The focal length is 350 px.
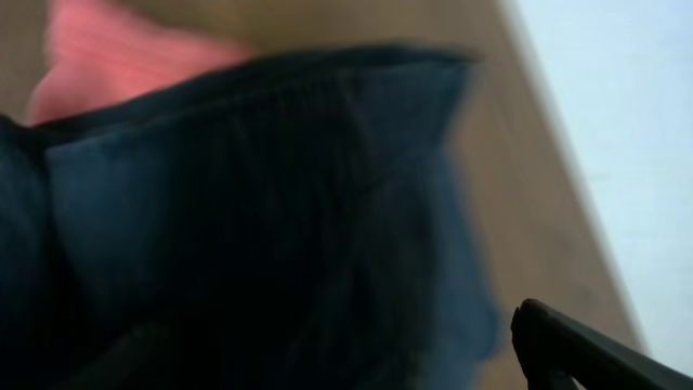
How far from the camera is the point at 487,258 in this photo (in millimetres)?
349

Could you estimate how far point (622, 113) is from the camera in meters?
0.40

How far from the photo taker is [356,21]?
0.29 m

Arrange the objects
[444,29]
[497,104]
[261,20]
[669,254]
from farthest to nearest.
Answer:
[669,254] → [497,104] → [444,29] → [261,20]

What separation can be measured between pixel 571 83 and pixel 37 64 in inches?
19.24

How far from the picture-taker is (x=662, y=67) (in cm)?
35.5

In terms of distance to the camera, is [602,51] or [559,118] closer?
[602,51]

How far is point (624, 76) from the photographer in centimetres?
37.8

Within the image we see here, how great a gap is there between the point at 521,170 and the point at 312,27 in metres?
0.28

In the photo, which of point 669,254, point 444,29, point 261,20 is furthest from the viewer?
point 669,254

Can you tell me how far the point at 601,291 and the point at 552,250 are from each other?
137 millimetres

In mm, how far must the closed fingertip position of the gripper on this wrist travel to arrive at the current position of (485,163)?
313

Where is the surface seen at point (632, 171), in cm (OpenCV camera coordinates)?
(34.0, -2.9, 41.8)

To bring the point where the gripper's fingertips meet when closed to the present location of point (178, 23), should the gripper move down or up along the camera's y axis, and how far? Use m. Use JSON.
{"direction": "up", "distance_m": 0.136}

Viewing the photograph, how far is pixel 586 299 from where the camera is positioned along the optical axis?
455 millimetres

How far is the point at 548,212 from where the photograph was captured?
1.399 ft

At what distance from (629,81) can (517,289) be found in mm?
257

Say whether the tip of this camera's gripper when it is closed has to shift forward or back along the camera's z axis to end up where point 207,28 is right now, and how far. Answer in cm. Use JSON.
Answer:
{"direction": "forward", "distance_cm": 12.1}

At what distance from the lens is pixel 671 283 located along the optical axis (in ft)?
1.48

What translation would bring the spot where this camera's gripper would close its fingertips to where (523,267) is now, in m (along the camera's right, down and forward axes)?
(0.191, 0.044, 0.288)

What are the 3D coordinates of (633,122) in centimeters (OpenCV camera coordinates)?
(32.1, -8.2, 39.3)

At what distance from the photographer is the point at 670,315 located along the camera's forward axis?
0.47m

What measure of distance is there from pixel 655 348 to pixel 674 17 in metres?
0.45

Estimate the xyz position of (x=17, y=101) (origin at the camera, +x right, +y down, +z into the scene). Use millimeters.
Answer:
(-151, -43, 158)

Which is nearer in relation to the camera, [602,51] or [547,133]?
[602,51]

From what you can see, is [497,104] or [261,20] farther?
[497,104]

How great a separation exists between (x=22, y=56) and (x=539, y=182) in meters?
0.47
